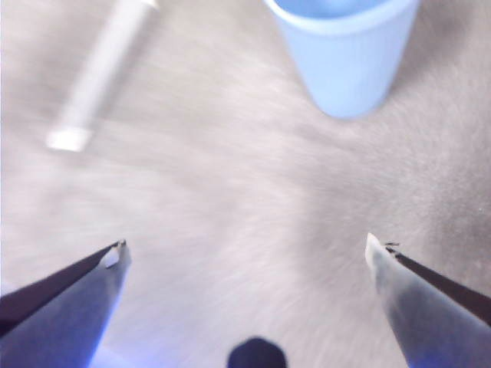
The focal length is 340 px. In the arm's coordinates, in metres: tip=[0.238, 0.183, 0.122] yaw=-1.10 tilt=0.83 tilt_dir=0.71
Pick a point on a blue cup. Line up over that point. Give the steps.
Blue cup: pixel (347, 44)
Where the gripper would land: (291, 288)
Error right in the picture ≈ 0.046 m
Error up in the picture ≈ 0.098 m
Picture right, in the arm's axes = (cos(yaw), sin(yaw)) = (cos(-1.10), sin(-1.10)) = (0.454, -0.891)
Picture up, in the arm's axes = (-sin(yaw), cos(yaw)) = (0.891, 0.454)
Move = error right × picture right + error up × picture up = 0.046 × (0.454, -0.891) + 0.098 × (0.891, 0.454) = (0.108, 0.004) m
Goal = tip + move = (0.238, 0.183) + (0.108, 0.004) = (0.346, 0.187) m
Length of the move = √(0.108² + 0.004²) = 0.108 m
Lined up already (within 0.02 m)? 0.108 ≥ 0.02, so no
